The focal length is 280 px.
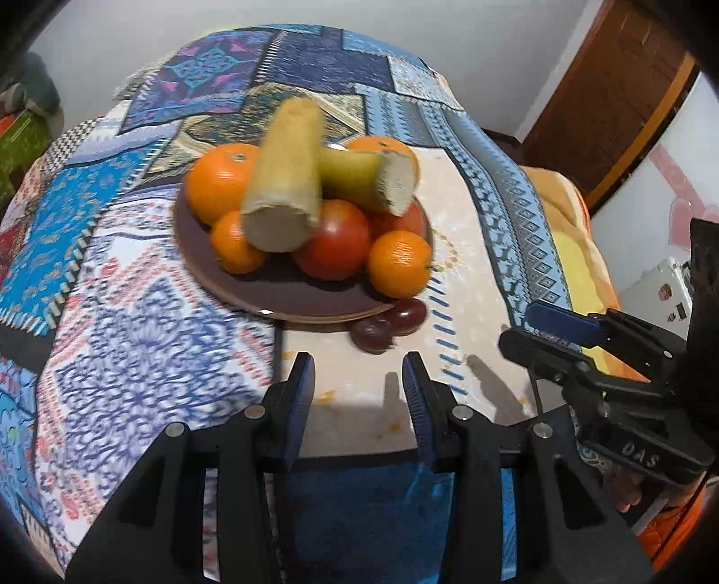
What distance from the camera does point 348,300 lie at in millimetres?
157

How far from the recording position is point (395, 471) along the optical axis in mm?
116

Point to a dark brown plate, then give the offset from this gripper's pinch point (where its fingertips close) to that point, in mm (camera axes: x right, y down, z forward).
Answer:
(288, 301), offset (-39, -29, 14)

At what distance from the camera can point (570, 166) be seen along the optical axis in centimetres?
133.7

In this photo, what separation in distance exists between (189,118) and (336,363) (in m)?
0.339

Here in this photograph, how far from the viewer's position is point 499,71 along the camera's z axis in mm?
1171

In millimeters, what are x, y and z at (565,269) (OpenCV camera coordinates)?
(206, -20, 223)

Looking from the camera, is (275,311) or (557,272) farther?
(557,272)

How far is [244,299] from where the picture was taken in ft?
0.429

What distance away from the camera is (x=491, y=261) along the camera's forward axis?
21.7cm

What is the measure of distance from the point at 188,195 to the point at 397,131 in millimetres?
258

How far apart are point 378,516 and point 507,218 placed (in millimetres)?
255

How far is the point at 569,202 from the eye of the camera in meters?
0.246

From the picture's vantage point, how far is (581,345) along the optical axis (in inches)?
5.05

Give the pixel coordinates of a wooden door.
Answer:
(620, 90)

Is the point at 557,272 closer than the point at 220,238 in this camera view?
No

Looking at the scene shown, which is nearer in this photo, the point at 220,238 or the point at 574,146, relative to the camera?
the point at 220,238

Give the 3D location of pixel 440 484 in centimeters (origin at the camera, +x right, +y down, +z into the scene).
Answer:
(4.2, 10.3, 11.5)

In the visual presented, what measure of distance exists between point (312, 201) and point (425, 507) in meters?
0.161
